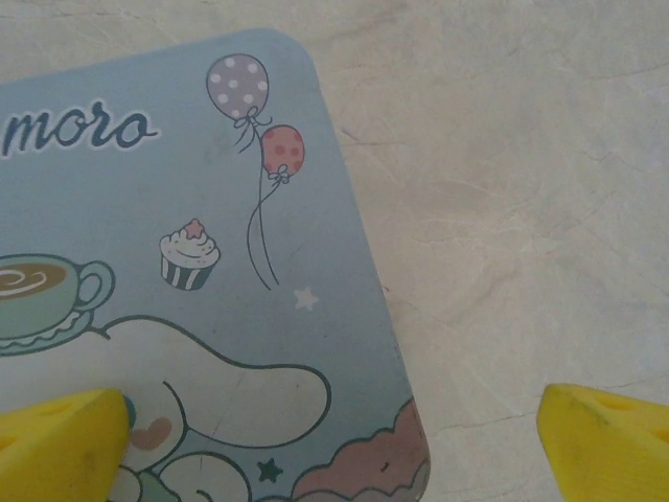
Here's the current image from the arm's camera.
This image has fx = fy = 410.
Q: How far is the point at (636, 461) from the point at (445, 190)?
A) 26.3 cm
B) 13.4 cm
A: B) 13.4 cm
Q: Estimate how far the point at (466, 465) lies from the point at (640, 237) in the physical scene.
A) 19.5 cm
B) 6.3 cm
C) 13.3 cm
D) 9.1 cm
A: C) 13.3 cm
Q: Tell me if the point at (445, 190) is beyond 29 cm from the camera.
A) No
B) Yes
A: A) No
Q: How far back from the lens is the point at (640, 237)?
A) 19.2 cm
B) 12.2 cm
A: A) 19.2 cm
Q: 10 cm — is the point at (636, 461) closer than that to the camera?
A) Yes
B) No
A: A) Yes
